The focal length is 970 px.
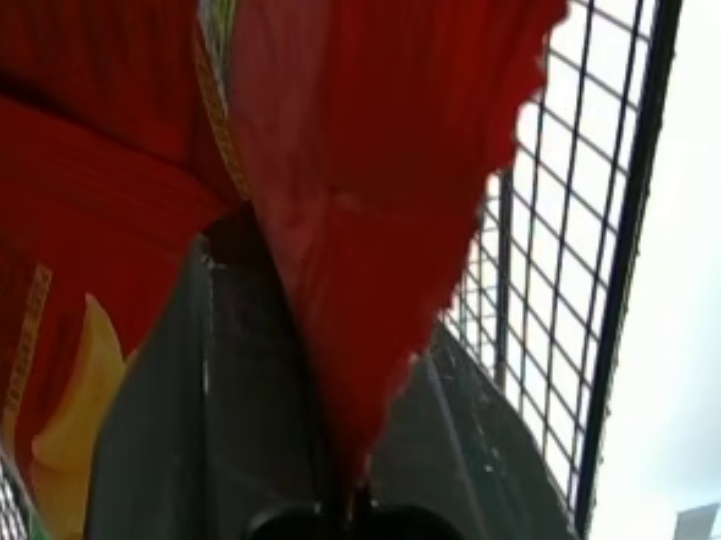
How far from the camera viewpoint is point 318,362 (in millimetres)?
70

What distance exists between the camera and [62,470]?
141 millimetres

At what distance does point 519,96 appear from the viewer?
0.066 meters

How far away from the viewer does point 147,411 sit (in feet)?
0.225

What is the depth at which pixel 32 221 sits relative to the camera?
0.121 m

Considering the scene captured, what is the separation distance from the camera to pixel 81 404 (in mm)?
129

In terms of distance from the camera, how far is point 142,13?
10.0 cm

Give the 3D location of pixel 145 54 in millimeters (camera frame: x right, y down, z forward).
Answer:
(-23, -24, 102)

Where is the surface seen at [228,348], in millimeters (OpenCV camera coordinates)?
(-10, 6, 71)

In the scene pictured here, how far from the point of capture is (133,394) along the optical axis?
70 millimetres

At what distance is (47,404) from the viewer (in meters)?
0.135
